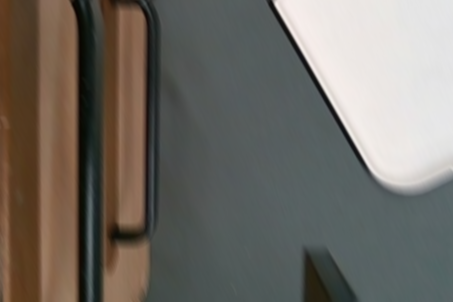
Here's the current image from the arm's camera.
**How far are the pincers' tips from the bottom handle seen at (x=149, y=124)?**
0.193 meters

